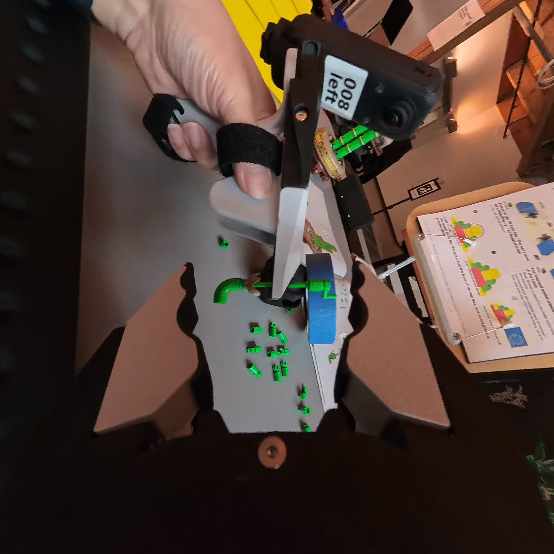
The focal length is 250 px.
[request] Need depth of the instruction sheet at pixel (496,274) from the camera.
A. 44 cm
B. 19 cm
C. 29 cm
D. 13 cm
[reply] A
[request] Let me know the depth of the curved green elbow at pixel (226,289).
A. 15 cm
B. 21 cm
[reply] A
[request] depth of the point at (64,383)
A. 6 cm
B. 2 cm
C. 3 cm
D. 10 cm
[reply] D
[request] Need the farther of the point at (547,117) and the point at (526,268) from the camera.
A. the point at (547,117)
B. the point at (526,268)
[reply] A
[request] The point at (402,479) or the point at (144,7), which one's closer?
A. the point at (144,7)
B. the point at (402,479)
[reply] B
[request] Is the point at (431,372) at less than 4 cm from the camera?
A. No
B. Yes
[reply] A
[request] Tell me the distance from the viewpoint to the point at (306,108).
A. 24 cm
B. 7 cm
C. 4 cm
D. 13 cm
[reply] D
